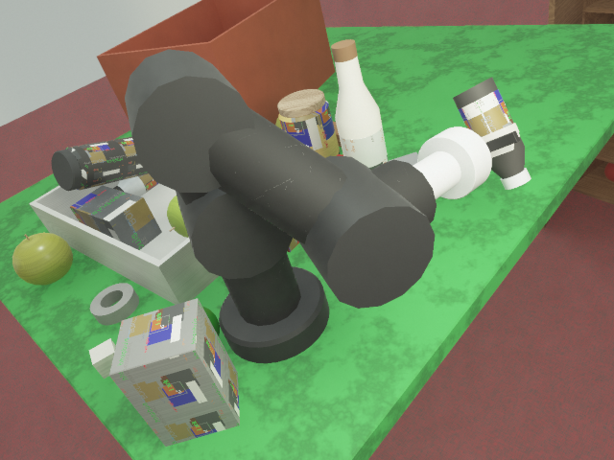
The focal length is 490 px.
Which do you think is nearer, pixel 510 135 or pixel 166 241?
pixel 510 135

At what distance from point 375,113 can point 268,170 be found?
294mm

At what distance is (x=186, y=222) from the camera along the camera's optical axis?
1.451 ft

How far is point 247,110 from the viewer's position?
0.384 m

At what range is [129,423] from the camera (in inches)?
20.25

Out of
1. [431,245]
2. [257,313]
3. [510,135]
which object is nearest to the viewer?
[431,245]

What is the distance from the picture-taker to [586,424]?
3.632 ft

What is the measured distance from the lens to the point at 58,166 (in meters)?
0.772

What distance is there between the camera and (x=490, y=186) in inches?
26.89

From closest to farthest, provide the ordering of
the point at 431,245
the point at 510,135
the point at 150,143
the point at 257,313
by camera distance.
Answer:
the point at 150,143
the point at 431,245
the point at 510,135
the point at 257,313

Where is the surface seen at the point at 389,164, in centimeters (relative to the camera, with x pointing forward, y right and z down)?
(44.4, 7.6, -6.0)

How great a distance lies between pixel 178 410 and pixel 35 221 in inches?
26.65

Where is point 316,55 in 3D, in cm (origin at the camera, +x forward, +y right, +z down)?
(112.3, 2.1, -40.3)

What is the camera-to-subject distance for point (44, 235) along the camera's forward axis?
743 mm

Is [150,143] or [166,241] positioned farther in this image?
[166,241]

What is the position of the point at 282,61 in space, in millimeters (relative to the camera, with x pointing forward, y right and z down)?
(1011, -51, -350)

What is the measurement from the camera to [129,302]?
2.136ft

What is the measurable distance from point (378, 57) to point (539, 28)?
1.203 feet

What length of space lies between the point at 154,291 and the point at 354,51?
414mm

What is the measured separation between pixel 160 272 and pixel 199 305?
16.6cm

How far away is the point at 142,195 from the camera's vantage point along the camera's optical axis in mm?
918

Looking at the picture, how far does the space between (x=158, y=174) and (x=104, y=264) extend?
1.461 feet
